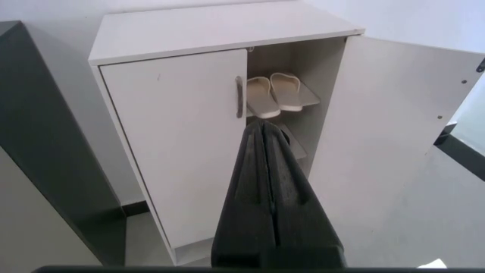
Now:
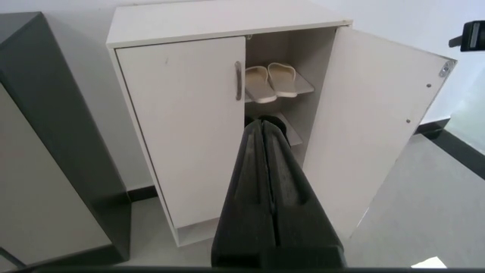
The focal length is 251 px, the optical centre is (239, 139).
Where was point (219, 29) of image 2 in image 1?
[217, 42]
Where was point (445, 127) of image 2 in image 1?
[452, 133]
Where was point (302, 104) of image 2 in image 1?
[307, 116]
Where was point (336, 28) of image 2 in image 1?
[345, 37]
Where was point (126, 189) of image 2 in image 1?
[121, 203]
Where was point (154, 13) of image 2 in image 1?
[145, 21]
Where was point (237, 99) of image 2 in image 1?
[238, 117]
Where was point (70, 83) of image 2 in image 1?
[56, 97]
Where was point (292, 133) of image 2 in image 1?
[295, 146]
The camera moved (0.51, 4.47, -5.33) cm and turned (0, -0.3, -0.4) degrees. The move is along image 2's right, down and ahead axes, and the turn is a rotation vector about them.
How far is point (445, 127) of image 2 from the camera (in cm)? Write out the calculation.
Same point in image 1: (452, 133)
Lens distortion: small
Corrected for the turn = (452, 133) rotated by (0, 0.3, 0.4) degrees = (454, 134)
Parallax in x = 454 - 445 = 9 px, too small to triangulate
Depth ≈ 155.8 cm
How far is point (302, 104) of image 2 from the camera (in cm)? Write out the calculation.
Same point in image 1: (307, 116)
Lens distortion: small
Corrected for the turn = (307, 116) rotated by (0, 0.3, 0.4) degrees = (309, 116)
Parallax in y = 116 - 104 = 12 px
Pixels from centre = 116 - 139 = -23 px
Depth = (focal length · move down - pixels from centre · move ahead) / parallax = (251 · 4.47 - (-23) · (-5.33)) / 12 = (1121.97 - 122.59) / 12 = 999.38 / 12 = 83.3 cm
